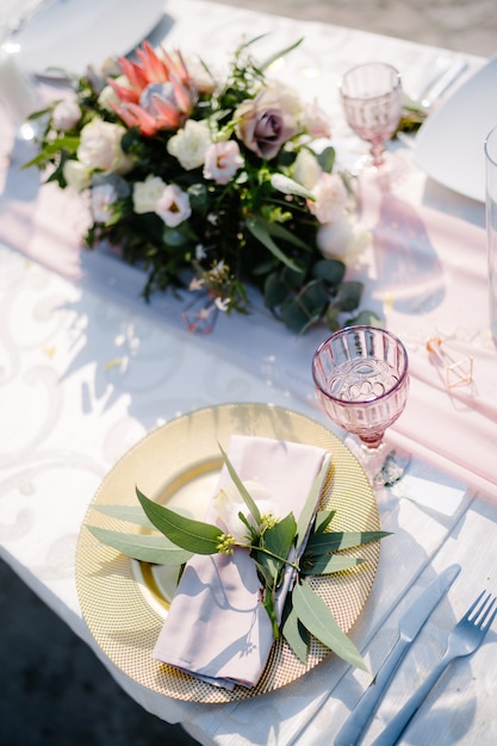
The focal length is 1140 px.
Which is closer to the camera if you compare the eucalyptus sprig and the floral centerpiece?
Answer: Of the eucalyptus sprig and the floral centerpiece, nearest the camera position is the eucalyptus sprig.
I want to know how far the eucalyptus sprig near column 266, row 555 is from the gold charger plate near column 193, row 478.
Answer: Between the eucalyptus sprig near column 266, row 555 and the gold charger plate near column 193, row 478, the distance is 0.16m.
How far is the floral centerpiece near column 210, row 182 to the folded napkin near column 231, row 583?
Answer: The estimated distance from the folded napkin near column 231, row 583 to the floral centerpiece near column 210, row 182 is 0.52m.
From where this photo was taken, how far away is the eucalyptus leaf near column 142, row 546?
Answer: The picture puts the eucalyptus leaf near column 142, row 546 at a depth of 1.14m.
